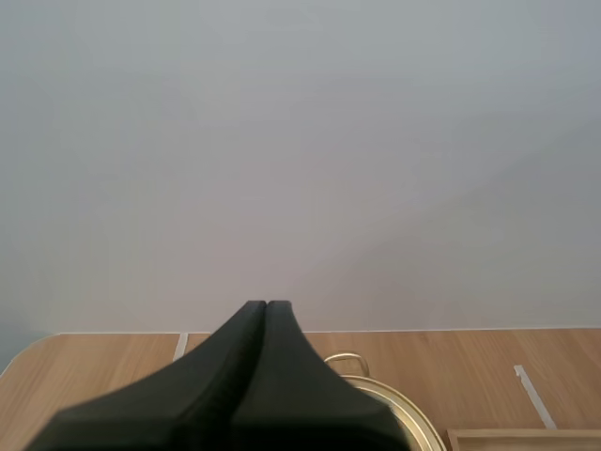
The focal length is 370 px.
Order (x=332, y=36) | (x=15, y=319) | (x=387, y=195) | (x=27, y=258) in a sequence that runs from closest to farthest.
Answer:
1. (x=332, y=36)
2. (x=387, y=195)
3. (x=27, y=258)
4. (x=15, y=319)

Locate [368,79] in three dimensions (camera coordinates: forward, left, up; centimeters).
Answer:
(31.9, -5.4, 12.7)

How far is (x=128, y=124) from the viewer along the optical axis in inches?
13.28

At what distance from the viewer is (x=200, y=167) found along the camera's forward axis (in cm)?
36.6

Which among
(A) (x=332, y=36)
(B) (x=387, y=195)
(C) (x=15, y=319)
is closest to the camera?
(A) (x=332, y=36)

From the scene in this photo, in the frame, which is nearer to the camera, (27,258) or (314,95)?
(314,95)

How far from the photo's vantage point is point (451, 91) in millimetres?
328

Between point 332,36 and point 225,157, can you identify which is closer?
point 332,36

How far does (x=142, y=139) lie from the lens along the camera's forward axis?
34.7 cm

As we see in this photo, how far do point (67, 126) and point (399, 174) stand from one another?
32.4 cm

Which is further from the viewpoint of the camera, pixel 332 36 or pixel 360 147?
pixel 360 147

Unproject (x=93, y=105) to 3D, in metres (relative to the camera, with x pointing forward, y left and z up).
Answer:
(0.326, 0.193, 0.107)

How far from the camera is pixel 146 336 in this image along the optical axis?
516mm

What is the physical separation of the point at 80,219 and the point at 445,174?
1.307 ft

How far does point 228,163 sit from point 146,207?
10.9cm

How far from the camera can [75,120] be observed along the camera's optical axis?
33.4 centimetres

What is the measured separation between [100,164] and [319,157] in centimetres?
21.9

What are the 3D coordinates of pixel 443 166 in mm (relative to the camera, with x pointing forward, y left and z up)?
(372, -139, 59)

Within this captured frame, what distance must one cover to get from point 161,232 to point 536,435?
46.5 centimetres

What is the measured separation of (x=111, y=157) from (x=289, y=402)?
0.368 metres

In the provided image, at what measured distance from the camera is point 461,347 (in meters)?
0.503

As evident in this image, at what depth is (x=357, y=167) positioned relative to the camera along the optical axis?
1.216ft

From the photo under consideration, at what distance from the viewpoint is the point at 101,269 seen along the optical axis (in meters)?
0.447
